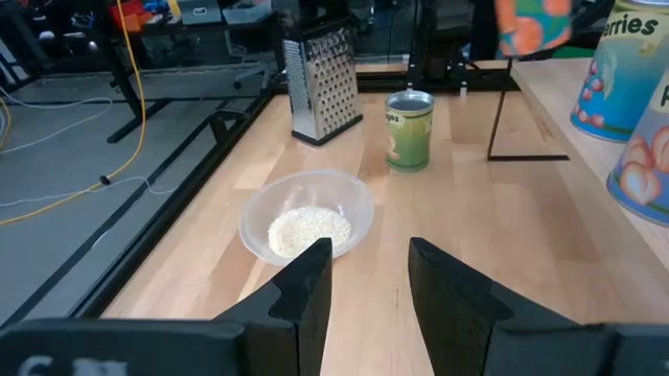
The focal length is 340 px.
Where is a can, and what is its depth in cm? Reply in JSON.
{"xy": [410, 104], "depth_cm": 47.7}
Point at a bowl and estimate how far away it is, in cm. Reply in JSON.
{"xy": [326, 188], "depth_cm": 45.1}
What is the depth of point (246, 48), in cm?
274.7
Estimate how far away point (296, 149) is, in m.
0.593
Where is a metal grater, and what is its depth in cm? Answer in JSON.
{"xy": [319, 55], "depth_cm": 52.6}
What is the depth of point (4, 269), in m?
1.666
